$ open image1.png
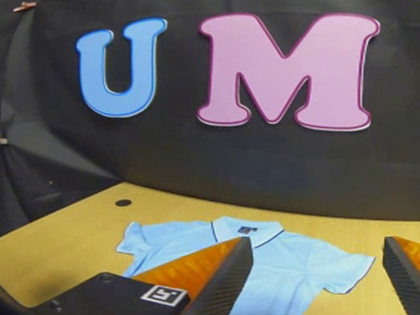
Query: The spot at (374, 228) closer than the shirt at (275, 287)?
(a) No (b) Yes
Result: (a) No
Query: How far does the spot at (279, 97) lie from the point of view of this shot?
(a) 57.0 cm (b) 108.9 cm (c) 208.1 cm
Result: (a) 57.0 cm
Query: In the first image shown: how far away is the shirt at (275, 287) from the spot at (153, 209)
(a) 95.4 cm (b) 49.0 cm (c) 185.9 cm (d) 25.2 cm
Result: (b) 49.0 cm
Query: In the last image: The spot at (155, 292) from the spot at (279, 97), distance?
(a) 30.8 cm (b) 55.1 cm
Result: (b) 55.1 cm
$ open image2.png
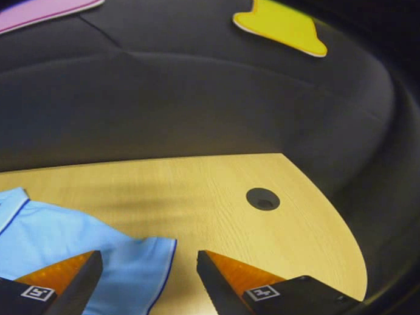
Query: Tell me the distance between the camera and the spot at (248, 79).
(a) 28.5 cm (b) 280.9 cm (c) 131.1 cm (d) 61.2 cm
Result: (a) 28.5 cm
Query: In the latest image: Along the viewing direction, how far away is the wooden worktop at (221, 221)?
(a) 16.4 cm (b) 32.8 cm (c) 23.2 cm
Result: (c) 23.2 cm
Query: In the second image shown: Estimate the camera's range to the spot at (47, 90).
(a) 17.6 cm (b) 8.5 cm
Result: (a) 17.6 cm
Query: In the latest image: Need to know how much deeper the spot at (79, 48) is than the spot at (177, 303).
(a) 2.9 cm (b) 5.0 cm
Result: (a) 2.9 cm
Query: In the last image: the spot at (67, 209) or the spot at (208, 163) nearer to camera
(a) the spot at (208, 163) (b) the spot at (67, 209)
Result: (b) the spot at (67, 209)
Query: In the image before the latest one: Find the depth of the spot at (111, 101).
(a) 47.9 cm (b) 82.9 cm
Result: (b) 82.9 cm
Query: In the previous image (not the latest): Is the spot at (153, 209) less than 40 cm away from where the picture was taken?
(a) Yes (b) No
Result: (b) No
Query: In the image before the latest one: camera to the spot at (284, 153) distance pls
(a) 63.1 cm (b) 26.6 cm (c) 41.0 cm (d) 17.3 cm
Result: (a) 63.1 cm
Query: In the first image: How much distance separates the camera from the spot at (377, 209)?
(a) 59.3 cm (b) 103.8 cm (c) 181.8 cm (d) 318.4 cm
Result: (a) 59.3 cm
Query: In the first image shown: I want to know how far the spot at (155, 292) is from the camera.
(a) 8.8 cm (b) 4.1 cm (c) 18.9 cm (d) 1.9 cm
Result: (a) 8.8 cm
